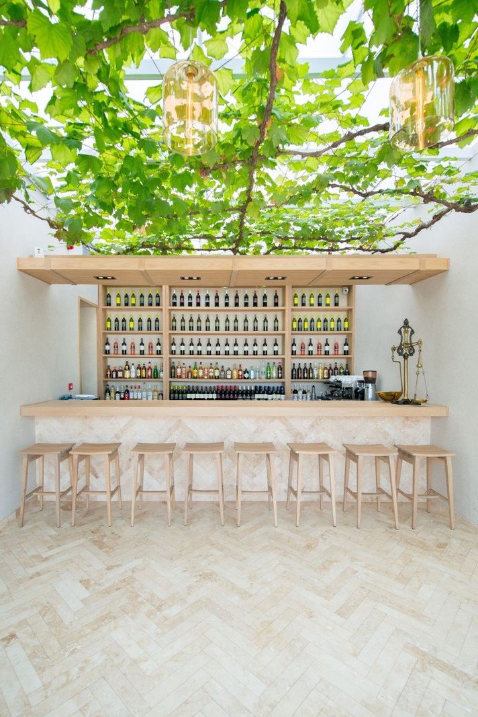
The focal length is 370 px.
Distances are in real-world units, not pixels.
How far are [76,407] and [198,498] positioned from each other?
1328mm

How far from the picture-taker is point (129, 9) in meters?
1.01

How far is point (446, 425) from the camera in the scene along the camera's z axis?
3.18 meters

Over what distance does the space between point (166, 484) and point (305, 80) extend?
2.77 m

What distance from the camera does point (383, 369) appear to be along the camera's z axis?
4.55 m

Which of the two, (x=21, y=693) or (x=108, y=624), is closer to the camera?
(x=21, y=693)

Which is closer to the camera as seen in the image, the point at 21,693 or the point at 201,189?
the point at 21,693

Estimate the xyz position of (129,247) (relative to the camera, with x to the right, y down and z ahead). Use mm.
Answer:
(-1227, -1247, 4082)

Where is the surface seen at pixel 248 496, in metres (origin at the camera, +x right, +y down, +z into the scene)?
(0.08, 1.24, 3.28)

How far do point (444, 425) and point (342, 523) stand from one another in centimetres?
124

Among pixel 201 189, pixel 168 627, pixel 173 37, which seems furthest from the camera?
pixel 201 189

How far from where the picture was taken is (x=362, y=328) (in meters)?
4.81

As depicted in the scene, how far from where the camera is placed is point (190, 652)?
5.19 feet

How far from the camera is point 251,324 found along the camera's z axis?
15.8 ft

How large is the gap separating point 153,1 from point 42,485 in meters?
3.39

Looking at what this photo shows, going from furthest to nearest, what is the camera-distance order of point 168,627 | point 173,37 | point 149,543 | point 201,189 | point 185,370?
point 185,370, point 201,189, point 149,543, point 168,627, point 173,37

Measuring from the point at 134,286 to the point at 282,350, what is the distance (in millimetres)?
2041

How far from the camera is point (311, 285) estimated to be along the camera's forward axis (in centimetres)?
452

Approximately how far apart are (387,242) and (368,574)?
3824 mm

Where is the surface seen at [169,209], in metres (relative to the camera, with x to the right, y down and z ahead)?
(-0.45, -0.95, 2.32)

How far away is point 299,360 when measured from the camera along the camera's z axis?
4.76 meters

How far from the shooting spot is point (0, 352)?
2.86 metres

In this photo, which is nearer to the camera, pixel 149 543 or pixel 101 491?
pixel 149 543
